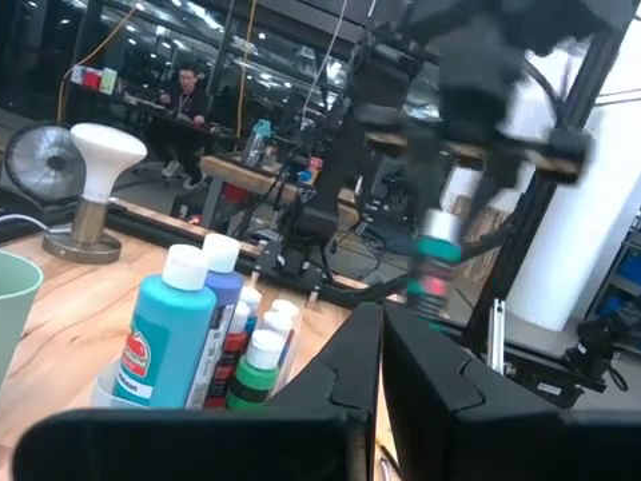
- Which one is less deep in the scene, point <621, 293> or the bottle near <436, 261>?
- the bottle near <436, 261>
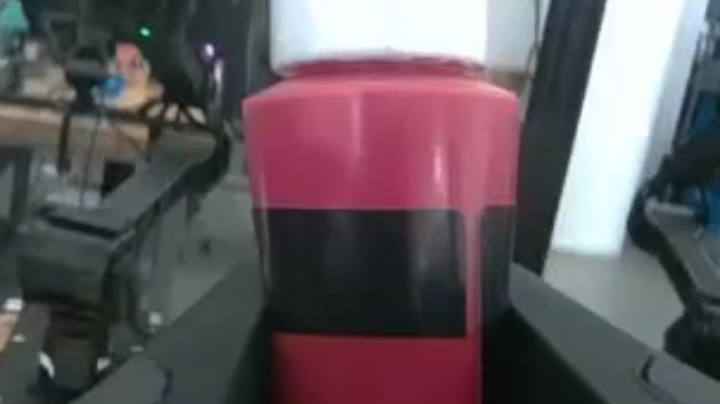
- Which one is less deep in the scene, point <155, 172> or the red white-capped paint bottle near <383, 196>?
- the red white-capped paint bottle near <383, 196>
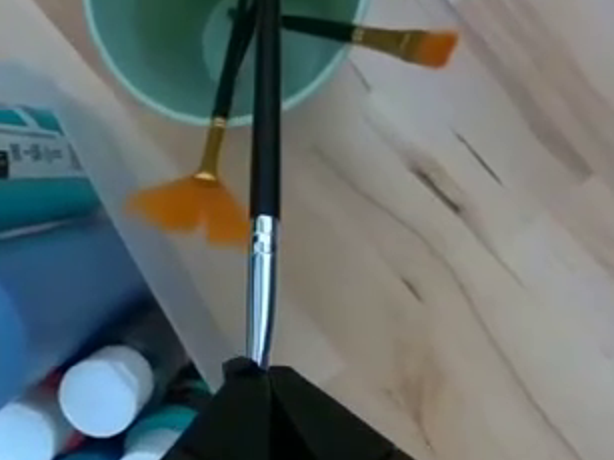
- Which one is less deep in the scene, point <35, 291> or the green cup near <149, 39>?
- point <35, 291>
